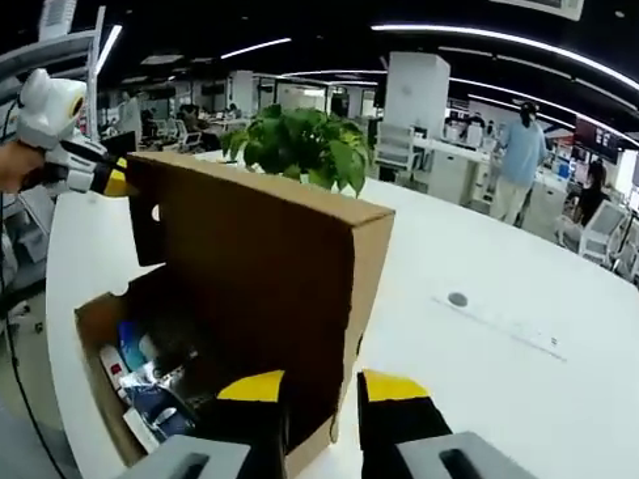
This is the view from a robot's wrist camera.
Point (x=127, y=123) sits 4.69 m from the camera.
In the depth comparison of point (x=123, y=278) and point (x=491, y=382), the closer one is point (x=491, y=382).
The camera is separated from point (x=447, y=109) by 5.10 m.
